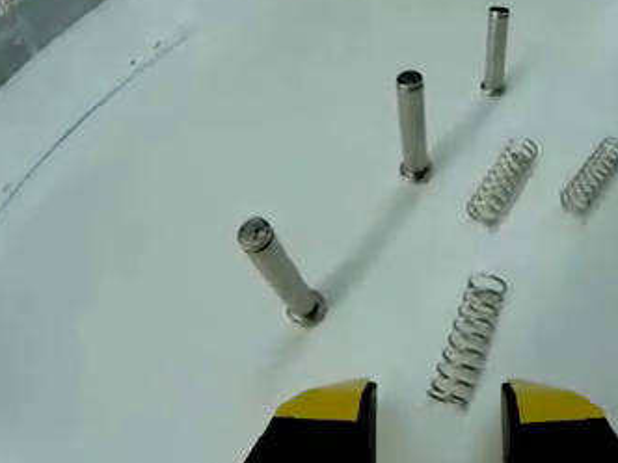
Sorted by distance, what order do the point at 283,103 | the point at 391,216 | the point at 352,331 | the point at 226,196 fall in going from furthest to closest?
the point at 283,103 → the point at 226,196 → the point at 391,216 → the point at 352,331

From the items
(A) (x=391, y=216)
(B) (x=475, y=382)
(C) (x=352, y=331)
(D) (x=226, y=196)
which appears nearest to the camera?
(B) (x=475, y=382)

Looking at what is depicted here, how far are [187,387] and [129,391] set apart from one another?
3.7cm

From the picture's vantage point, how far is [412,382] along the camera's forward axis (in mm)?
139

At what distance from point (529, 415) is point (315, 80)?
25.1 centimetres

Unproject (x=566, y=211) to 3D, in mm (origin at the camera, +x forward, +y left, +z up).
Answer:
(158, -121, 9)

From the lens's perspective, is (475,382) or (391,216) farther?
(391,216)

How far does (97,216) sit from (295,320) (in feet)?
0.58

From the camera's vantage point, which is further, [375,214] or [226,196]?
[226,196]

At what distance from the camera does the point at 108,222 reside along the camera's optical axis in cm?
24.5

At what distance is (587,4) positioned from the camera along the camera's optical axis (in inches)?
10.55

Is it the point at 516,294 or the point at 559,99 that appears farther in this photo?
the point at 559,99

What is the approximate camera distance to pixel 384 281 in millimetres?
167

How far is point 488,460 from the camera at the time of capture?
11.3cm

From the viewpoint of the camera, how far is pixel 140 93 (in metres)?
0.34

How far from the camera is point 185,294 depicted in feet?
0.64

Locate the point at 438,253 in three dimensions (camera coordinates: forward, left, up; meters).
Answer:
(0.166, -0.056, -0.010)

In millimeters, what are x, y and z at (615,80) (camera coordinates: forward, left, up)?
(199, -207, 108)

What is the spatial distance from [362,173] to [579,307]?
127 mm

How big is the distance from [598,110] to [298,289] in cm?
20.8

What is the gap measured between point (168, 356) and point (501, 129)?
215mm

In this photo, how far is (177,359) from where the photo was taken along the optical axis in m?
0.17

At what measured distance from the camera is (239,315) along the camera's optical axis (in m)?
0.18
